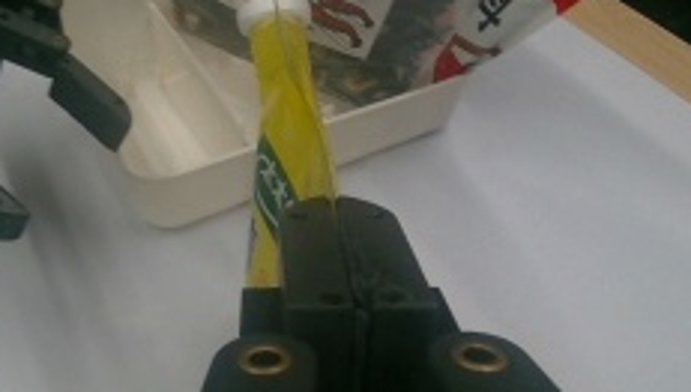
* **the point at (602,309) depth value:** 34.9 centimetres
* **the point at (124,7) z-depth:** 38.1 centimetres
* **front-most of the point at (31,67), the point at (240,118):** The point at (31,67)
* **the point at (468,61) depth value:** 38.1 centimetres
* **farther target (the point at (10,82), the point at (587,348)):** The point at (10,82)
